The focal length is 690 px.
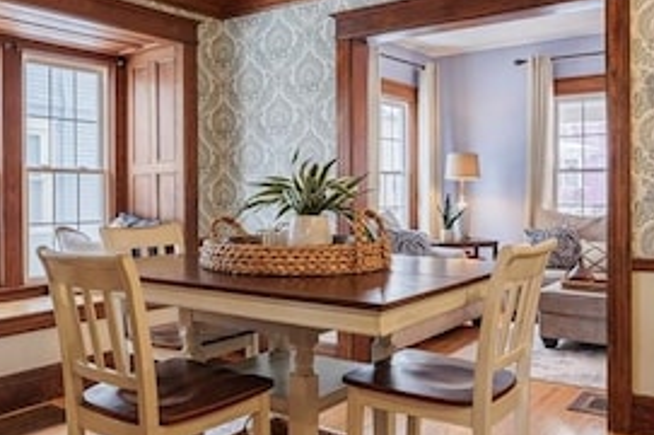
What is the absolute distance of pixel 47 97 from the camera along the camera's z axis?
14.8ft

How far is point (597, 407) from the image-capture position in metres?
3.74

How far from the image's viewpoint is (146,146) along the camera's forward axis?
482 cm

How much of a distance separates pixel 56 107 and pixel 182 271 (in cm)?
271

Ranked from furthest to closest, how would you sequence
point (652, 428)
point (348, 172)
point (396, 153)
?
1. point (396, 153)
2. point (348, 172)
3. point (652, 428)

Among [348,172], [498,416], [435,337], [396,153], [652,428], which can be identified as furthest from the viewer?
[396,153]

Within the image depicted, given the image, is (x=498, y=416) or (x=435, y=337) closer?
(x=498, y=416)

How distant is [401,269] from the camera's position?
2459 millimetres

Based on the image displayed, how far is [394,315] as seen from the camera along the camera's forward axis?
5.79 feet

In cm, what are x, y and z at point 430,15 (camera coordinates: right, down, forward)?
(58, -115, 390)

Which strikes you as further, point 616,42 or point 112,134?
point 112,134

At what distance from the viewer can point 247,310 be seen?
1.97m

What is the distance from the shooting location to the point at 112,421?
73.5 inches

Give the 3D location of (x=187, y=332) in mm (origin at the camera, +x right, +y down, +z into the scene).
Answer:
(-537, 435, 2622)

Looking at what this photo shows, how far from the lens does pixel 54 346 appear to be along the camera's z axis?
3.87 metres

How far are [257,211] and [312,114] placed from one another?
32.1 inches

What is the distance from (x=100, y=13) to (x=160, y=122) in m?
0.91

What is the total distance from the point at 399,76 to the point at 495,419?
19.3 ft

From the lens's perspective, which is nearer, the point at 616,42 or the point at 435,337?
the point at 616,42

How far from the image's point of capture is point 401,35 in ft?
13.6

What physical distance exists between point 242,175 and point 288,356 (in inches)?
91.1

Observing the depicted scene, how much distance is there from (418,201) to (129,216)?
3743mm

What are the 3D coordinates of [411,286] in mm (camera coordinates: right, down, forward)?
(246, 201, 2037)
